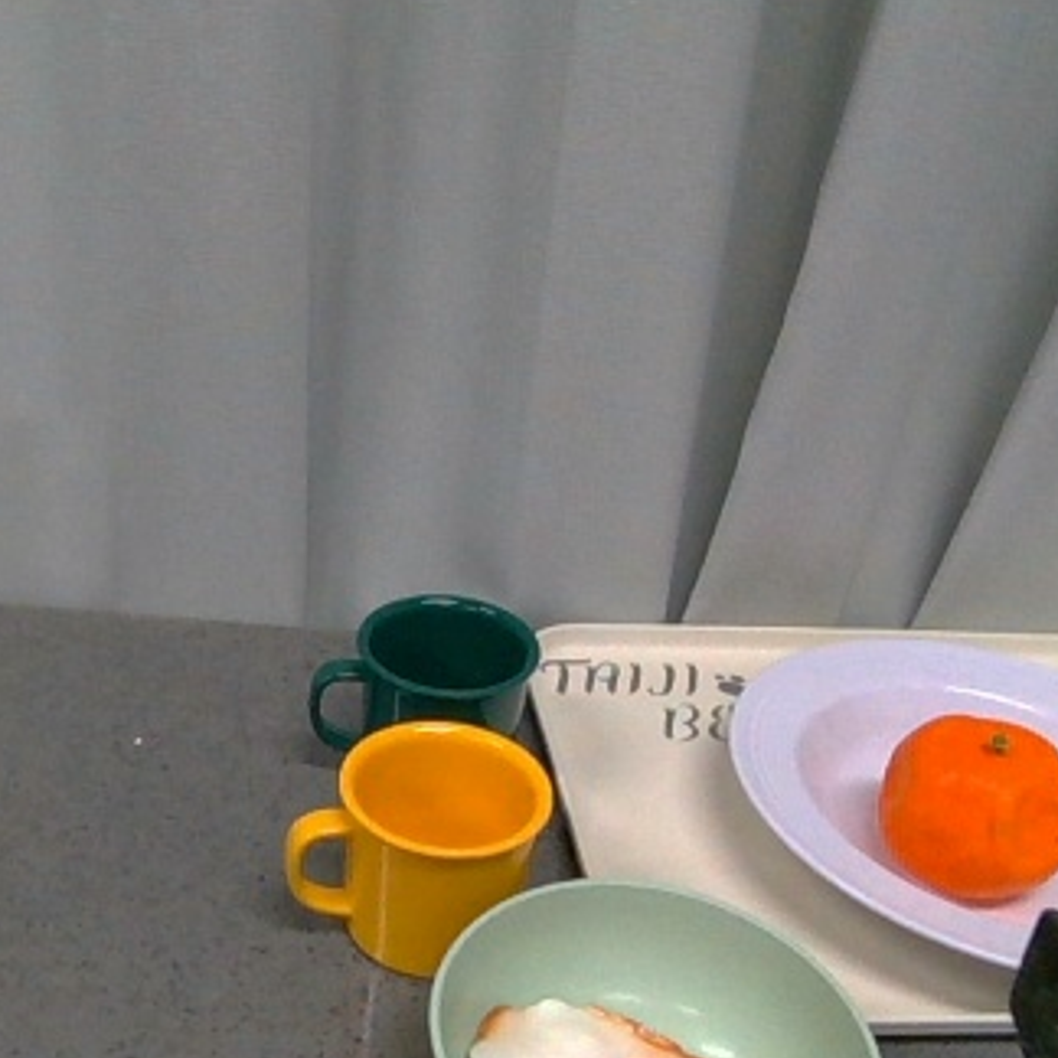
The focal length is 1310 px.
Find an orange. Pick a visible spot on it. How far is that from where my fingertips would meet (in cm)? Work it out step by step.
Where the fingertips would meet: at (473, 947), depth ~ 10.2 cm
Orange: at (977, 791), depth ~ 49.8 cm
Forward = object depth - fingertip depth = 49.8 - 10.2 = 39.6 cm
Right of the fingertips ~ 23.4 cm
Down from the fingertips ~ 1.3 cm
Straight-line distance = sqrt(forward**2 + right**2 + down**2) = sqrt(39.6**2 + 23.4**2 + 1.3**2) = 46.0 cm
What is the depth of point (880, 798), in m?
0.548
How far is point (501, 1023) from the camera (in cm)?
42.7
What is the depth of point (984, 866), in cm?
50.0
